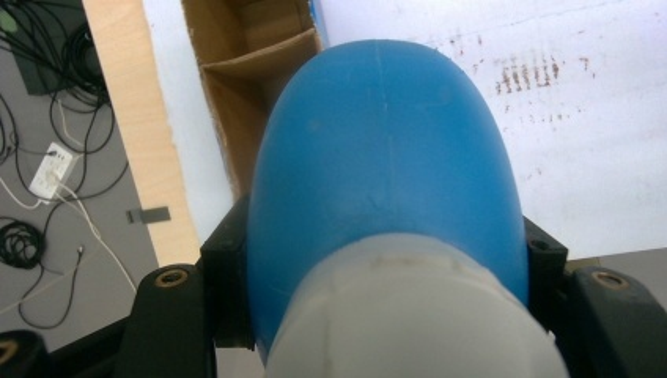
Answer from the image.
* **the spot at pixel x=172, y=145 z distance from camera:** 47.1 cm
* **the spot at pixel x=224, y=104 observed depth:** 29.7 cm
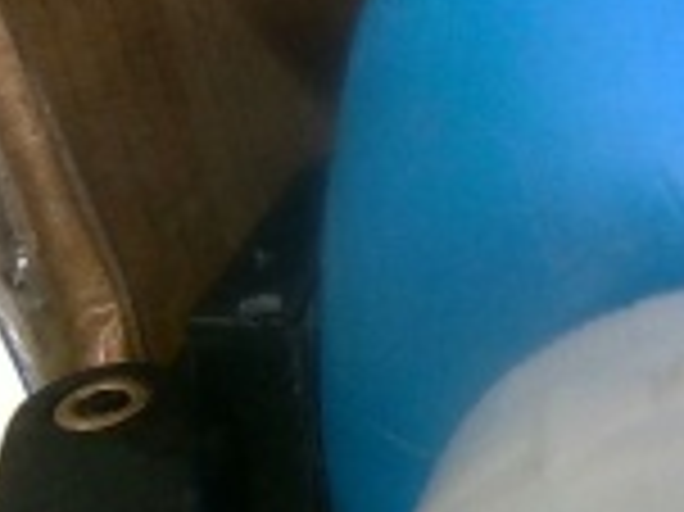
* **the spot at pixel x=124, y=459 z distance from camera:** 6.7 cm
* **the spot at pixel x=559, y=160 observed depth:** 6.4 cm
